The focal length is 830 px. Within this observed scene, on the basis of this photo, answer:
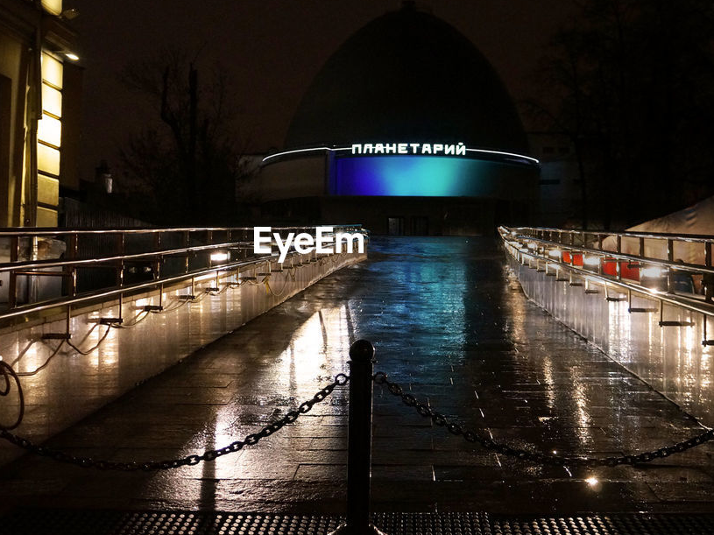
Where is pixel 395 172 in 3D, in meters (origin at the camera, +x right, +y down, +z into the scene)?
(2.94, -7.25, 62.98)

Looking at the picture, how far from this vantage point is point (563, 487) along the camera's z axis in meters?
5.35

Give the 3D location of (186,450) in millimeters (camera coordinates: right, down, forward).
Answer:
(-1234, 1325, 6166)

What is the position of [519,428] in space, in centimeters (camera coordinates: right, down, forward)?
(132, 130, 672)

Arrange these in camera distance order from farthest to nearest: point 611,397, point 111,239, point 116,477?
point 111,239 → point 611,397 → point 116,477

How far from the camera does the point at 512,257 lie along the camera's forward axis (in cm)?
2385

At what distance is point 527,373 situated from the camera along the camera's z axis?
9.01 metres

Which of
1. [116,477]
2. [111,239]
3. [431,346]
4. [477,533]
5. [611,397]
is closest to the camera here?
[477,533]

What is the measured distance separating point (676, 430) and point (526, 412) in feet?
4.11

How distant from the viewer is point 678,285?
42.7ft

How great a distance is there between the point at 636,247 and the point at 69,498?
60.7 feet

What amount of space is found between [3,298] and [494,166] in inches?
2208

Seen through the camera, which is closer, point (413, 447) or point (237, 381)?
point (413, 447)

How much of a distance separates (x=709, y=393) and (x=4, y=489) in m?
5.22

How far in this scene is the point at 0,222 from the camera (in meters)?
12.6

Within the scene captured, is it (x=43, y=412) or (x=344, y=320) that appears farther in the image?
(x=344, y=320)

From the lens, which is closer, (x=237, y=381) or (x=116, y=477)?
(x=116, y=477)

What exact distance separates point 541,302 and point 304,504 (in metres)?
11.3

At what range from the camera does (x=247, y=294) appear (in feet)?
43.3

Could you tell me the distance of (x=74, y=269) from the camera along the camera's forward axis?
7.79m

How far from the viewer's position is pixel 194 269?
12064 millimetres

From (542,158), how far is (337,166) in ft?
62.0

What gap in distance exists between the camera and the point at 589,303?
11.3m
